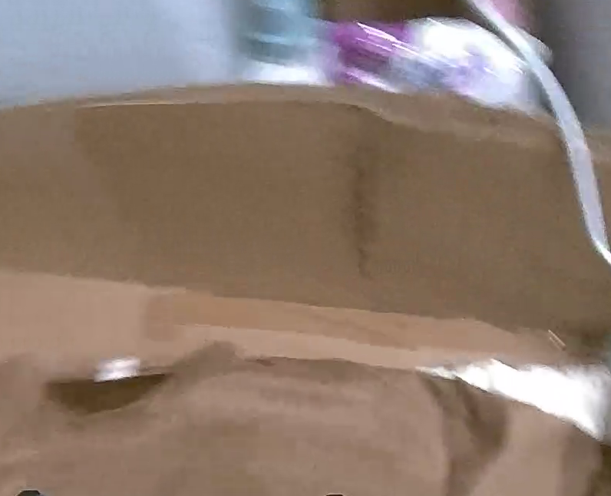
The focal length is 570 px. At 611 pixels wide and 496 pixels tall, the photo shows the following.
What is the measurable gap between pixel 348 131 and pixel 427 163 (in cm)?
5.6

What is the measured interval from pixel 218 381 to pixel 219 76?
246 mm

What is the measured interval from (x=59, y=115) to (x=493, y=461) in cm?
42.1

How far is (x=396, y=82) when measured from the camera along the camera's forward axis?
0.39 metres

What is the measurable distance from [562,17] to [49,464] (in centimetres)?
63.2

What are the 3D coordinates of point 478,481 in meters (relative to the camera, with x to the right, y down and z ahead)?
(0.133, 0.162, 0.380)

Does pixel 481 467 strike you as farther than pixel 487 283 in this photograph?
No

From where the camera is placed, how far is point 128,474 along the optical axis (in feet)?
1.30

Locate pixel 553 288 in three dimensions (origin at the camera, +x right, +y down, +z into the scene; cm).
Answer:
(20.2, 2.3, 43.0)

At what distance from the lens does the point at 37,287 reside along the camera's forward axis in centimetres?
57.2

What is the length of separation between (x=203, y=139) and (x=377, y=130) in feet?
0.41

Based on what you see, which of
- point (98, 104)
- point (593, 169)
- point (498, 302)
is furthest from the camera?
point (498, 302)

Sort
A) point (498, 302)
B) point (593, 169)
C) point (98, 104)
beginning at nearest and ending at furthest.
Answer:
point (593, 169), point (98, 104), point (498, 302)

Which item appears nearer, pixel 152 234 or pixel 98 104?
pixel 98 104

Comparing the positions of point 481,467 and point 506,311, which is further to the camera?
point 506,311

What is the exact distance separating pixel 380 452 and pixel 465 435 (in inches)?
2.66

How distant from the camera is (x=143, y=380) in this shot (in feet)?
1.53

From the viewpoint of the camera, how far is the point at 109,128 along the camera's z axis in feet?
1.35

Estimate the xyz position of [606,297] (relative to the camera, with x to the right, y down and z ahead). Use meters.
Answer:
(0.250, 0.027, 0.423)

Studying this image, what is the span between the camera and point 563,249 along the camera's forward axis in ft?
1.30

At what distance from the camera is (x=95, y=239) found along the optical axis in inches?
20.30

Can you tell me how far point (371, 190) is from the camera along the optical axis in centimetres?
40.1

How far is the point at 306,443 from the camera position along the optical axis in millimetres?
413
